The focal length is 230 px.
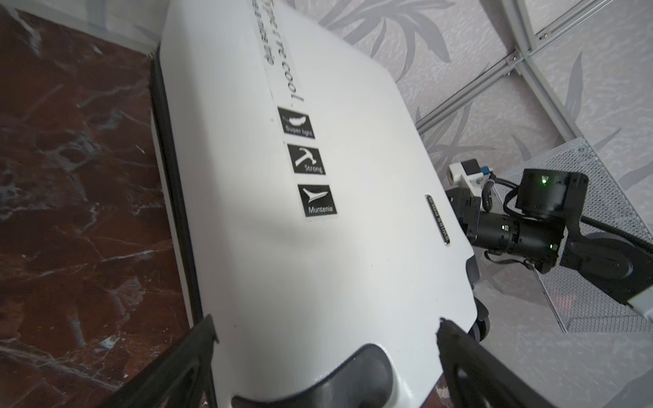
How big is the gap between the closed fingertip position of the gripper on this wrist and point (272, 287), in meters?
0.041

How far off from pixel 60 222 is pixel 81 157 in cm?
7.2

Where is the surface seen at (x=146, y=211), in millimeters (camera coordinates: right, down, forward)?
(-212, 9, 270)

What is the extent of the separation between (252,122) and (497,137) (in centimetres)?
75.4

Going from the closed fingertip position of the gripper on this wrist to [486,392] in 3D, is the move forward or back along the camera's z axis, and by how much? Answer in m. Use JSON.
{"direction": "back", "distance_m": 0.028}

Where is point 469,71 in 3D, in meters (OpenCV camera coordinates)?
(0.401, -0.344, 0.639)

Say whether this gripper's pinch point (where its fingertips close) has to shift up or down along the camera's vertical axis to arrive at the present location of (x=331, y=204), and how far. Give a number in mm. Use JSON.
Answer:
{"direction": "up", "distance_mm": 50}

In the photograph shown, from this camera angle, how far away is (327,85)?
8.26 inches

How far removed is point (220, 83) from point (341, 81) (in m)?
0.122

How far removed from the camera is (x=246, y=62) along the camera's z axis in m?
0.160

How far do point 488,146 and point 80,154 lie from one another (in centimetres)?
86.7

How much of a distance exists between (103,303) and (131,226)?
7.5cm

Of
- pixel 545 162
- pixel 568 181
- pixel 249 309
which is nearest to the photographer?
pixel 249 309

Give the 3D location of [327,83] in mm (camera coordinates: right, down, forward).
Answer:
(1, -103, 211)

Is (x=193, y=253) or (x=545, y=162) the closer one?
(x=193, y=253)

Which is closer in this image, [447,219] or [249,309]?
[249,309]

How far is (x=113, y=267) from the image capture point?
0.772 ft

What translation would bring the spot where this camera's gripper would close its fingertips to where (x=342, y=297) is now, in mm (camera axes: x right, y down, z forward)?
(11, 3, 45)

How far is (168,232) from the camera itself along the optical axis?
10.91 inches

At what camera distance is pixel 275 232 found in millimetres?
132

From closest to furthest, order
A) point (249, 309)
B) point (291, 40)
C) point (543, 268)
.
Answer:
point (249, 309) < point (291, 40) < point (543, 268)

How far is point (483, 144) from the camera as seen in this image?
0.684 meters

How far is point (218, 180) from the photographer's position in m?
0.135

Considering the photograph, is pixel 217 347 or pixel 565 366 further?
pixel 565 366

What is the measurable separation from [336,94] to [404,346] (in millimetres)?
199

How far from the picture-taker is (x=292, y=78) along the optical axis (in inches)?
7.21

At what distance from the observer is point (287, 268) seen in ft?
0.418
